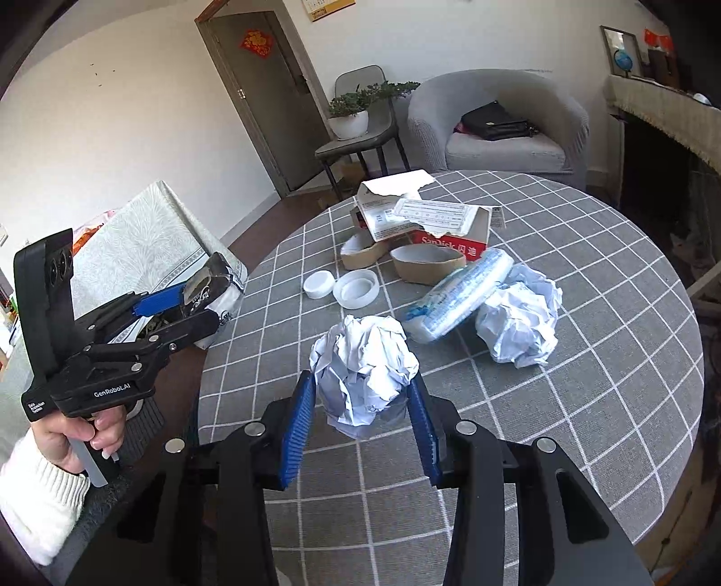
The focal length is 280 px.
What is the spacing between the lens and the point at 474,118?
0.980m

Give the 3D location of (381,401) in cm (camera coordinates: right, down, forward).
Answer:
(0.9, 3.9, 10.5)

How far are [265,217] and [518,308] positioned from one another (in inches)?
92.42

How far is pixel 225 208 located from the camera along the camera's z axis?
6.376ft

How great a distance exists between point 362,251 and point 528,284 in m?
0.155

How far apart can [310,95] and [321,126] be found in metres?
0.386

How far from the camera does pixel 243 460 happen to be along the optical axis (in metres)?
0.059

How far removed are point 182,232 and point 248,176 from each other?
5.819 ft

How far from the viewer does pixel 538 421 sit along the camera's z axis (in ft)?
0.393

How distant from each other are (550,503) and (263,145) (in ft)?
8.666

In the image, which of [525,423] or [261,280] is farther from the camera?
[261,280]

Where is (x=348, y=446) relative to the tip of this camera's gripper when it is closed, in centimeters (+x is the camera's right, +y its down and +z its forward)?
(-0.8, 4.9, 2.2)

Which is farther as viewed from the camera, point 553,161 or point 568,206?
point 553,161

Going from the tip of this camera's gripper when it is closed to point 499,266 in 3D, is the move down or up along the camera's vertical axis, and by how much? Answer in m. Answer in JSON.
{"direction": "up", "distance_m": 0.059}

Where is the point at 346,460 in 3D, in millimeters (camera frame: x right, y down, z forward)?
(-8, 92, 145)

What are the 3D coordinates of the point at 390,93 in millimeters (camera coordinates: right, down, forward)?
(161, -1089, 1127)

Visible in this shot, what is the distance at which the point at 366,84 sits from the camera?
48.31 inches

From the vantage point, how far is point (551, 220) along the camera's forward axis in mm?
229

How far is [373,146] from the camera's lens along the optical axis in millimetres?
1184

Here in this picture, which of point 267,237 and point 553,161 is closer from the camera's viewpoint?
point 553,161

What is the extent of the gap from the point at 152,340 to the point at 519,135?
50.60 inches

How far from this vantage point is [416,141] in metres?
0.885

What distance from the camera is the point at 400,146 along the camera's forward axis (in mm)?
1455

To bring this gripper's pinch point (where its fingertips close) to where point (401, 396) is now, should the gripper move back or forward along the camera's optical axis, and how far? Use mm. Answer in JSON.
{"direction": "back", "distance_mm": 21}

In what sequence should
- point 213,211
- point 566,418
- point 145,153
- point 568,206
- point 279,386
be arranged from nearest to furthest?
point 566,418 < point 279,386 < point 568,206 < point 145,153 < point 213,211

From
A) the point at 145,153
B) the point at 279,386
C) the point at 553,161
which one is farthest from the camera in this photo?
the point at 145,153

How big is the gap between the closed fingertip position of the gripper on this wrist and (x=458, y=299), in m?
0.068
